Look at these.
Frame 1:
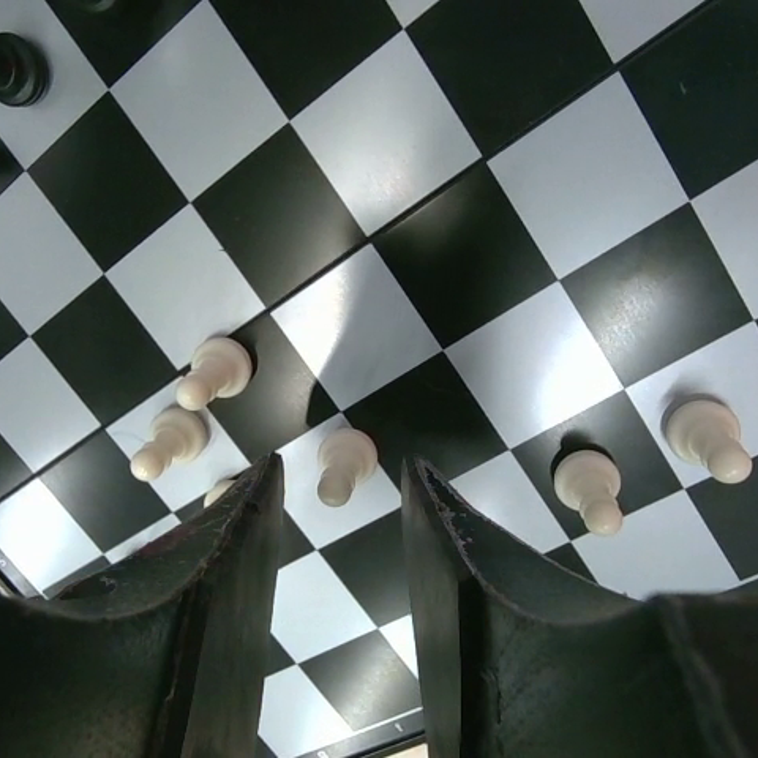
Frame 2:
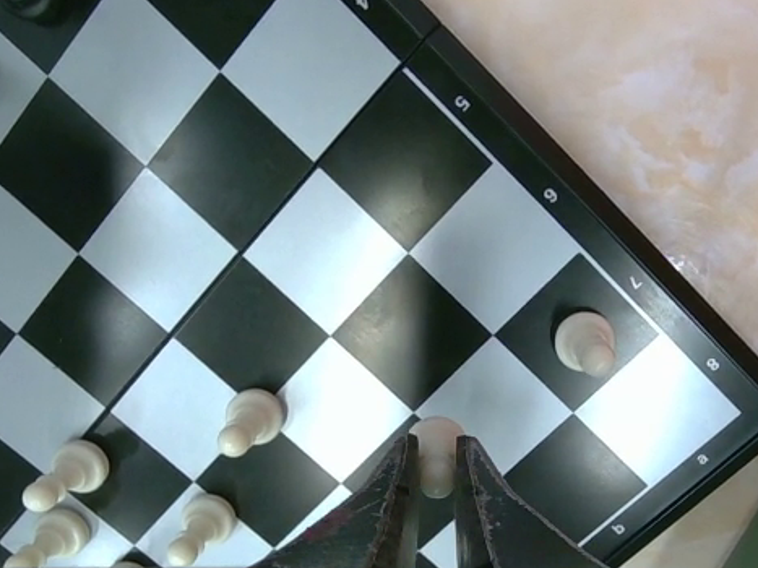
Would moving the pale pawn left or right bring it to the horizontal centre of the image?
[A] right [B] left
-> A
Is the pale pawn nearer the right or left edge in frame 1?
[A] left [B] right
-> B
